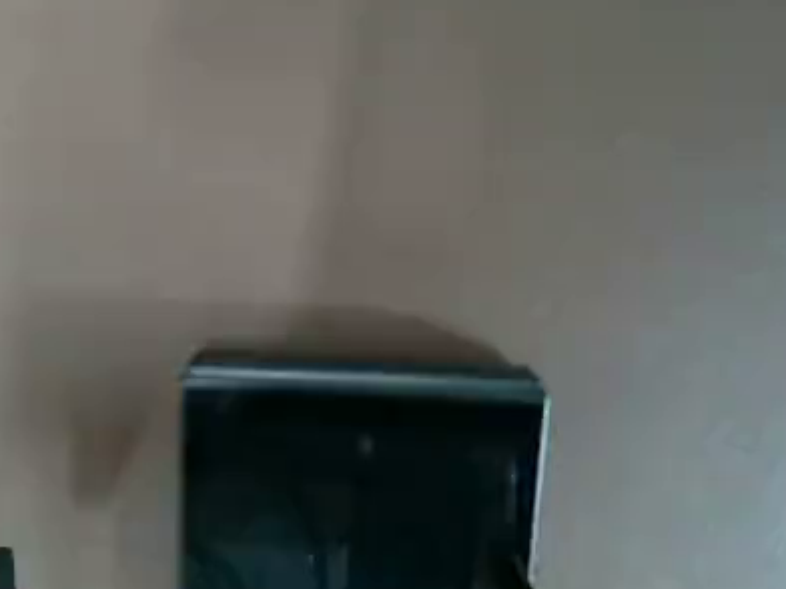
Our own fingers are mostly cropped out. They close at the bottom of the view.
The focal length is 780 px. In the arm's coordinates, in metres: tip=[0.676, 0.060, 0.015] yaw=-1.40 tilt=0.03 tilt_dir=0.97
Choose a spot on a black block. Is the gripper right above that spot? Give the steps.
Black block: at (335, 517)
Going straight down, the gripper lands at: (249, 561)
Error right in the image ≈ 0.017 m
Error up in the image ≈ 0.010 m
Image right, in the arm's axes = (cos(yaw), sin(yaw)) = (cos(-1.40), sin(-1.40)) = (0.170, -0.985)
Image up, in the arm's axes = (-sin(yaw), cos(yaw)) = (0.985, 0.170)
Move = error right × image right + error up × image up = 0.017 × (0.170, -0.985) + 0.010 × (0.985, 0.170) = (0.013, -0.015) m
Target = tip + move = (0.676, 0.060) + (0.013, -0.015) = (0.689, 0.045) m
Length of the move = √(0.013² + (-0.015)²) = 0.01985 m
Lined up (within 0.02 m)? 0.01985 < 0.02, so yes
